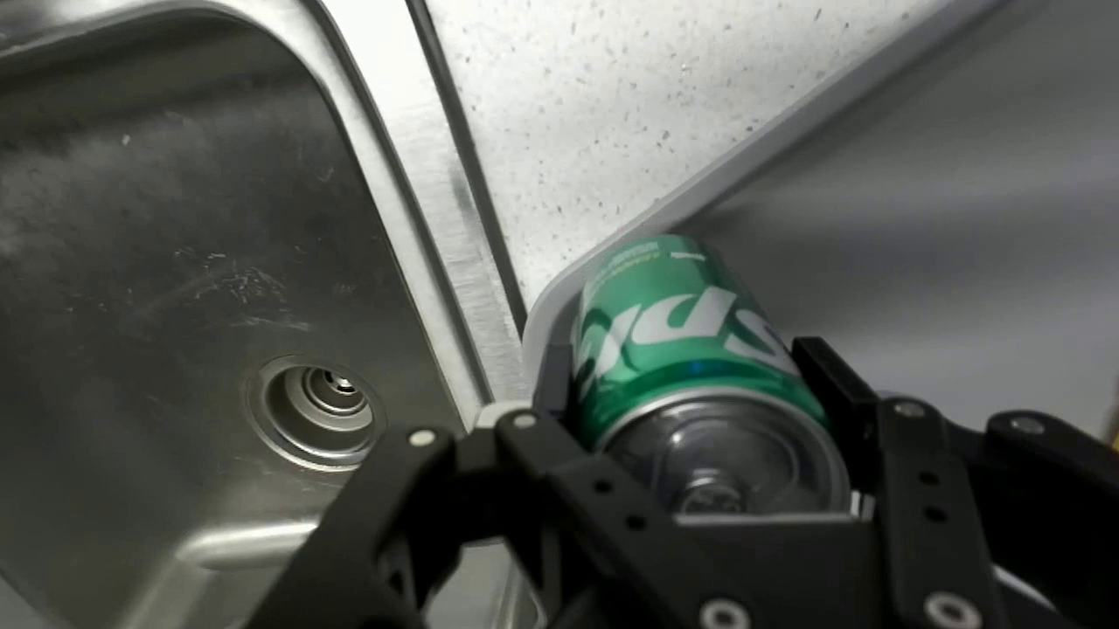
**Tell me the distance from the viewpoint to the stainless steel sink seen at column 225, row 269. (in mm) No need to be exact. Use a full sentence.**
The stainless steel sink seen at column 225, row 269 sits 445 mm from the camera.

